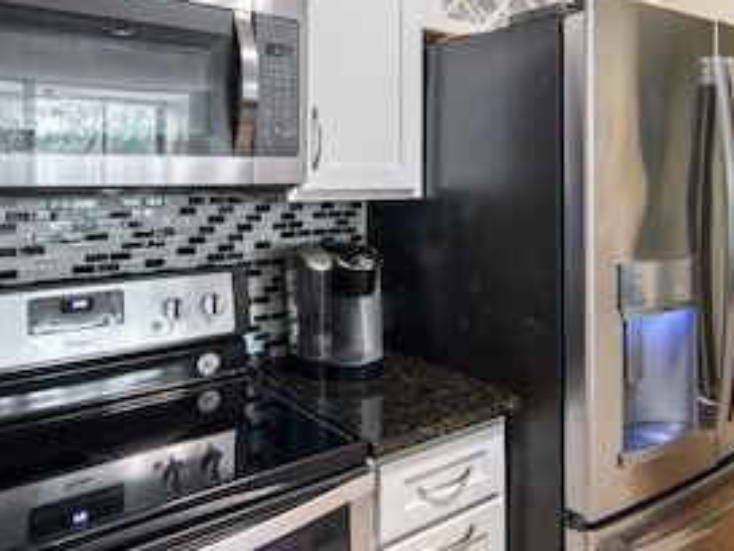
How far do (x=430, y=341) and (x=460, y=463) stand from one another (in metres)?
0.40

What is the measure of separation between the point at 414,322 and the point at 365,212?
1.33ft

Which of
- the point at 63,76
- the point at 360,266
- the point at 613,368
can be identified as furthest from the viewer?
the point at 360,266

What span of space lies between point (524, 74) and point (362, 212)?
2.54 ft

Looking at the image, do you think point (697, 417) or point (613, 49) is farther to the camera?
point (697, 417)

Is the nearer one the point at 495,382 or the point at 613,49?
the point at 613,49

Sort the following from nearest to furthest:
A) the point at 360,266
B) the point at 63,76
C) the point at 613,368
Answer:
the point at 63,76 < the point at 613,368 < the point at 360,266

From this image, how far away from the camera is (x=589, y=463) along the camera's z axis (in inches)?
55.7

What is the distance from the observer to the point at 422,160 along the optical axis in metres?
1.75

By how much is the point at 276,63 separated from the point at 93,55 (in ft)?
1.18

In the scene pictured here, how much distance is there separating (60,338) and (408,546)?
0.88 m

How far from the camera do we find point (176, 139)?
4.24 ft

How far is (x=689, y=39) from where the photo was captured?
1.38 m

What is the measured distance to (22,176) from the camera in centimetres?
117

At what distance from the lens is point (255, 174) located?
1374mm

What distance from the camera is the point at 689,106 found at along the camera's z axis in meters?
1.41

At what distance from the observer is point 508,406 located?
1.52 meters

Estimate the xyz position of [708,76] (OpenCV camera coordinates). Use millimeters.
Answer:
(832, -482, 1415)

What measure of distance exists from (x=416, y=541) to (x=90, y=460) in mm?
668

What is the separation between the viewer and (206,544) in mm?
1127

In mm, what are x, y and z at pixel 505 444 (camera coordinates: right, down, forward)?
(350, 391, 1603)

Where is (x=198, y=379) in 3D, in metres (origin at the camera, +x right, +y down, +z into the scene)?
(-0.40, 0.23, 1.68)
